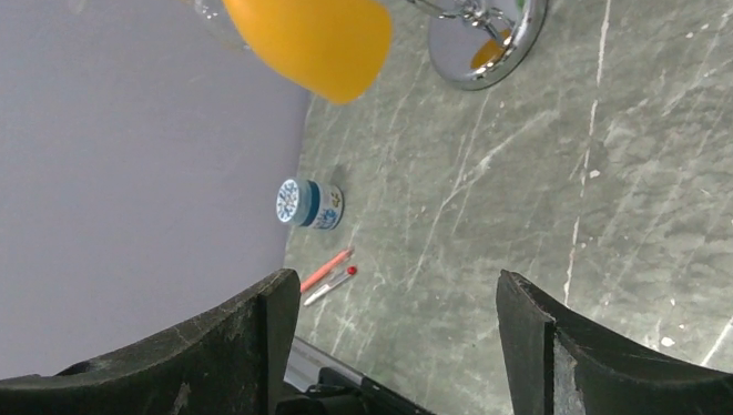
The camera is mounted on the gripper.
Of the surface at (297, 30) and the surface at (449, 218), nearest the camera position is the surface at (297, 30).
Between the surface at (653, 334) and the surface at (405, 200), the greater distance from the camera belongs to the surface at (405, 200).
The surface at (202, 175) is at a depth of 0.738 metres.
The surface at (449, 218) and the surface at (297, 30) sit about 0.264 metres from each other.
